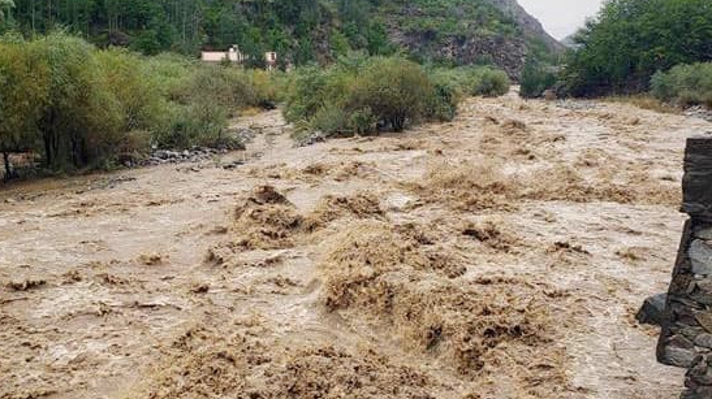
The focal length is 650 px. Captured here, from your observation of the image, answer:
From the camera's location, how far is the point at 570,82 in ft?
168

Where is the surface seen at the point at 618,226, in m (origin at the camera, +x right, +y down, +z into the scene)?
(4.93, 0.52, 12.50)

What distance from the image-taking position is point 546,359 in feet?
24.1

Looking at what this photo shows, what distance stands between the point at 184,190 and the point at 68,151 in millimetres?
4840

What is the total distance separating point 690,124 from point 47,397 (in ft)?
93.2

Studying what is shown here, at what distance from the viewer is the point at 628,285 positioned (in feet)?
31.2

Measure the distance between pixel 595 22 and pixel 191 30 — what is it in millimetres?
35027

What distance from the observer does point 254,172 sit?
1889 cm

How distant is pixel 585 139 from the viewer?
80.7ft

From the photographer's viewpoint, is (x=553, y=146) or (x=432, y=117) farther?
(x=432, y=117)

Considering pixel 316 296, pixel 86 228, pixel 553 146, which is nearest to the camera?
pixel 316 296

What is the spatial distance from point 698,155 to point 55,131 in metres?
16.9

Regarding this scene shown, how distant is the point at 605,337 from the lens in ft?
25.8

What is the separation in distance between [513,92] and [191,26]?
99.6 ft

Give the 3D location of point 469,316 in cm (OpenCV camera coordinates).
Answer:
(141, 147, 819)

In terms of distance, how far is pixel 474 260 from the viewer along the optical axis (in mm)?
10543

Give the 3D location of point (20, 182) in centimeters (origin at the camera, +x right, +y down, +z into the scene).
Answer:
(-911, -46, 1704)

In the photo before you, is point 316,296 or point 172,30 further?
point 172,30

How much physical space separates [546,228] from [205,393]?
26.3ft

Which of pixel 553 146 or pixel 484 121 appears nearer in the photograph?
pixel 553 146

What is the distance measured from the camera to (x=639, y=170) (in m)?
17.9

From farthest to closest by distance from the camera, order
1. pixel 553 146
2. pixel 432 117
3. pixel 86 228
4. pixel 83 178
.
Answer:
pixel 432 117
pixel 553 146
pixel 83 178
pixel 86 228

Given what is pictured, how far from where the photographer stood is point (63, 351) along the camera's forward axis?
7.35m
